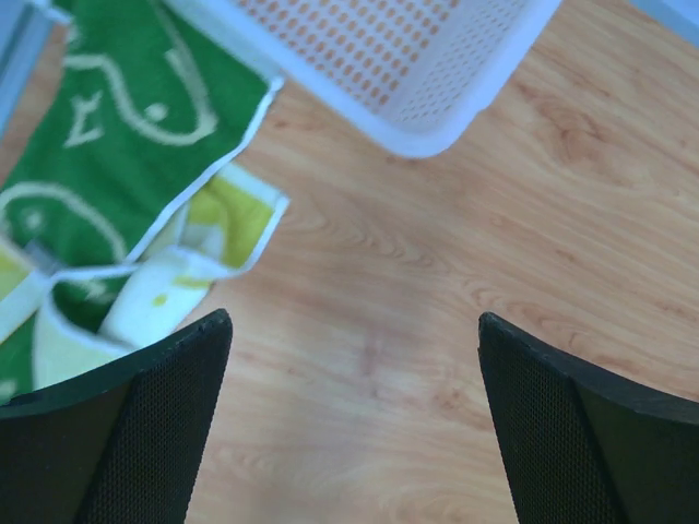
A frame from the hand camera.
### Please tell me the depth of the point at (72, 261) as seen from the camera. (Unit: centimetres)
Around 29.9 centimetres.

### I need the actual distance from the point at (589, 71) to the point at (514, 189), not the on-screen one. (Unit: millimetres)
Around 146 millimetres.

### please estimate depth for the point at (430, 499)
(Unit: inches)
Around 15.3 inches.

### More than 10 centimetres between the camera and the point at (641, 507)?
Nope.

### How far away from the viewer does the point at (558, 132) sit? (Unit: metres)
Around 0.411 metres.

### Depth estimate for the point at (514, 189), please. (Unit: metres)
Around 0.401 metres.

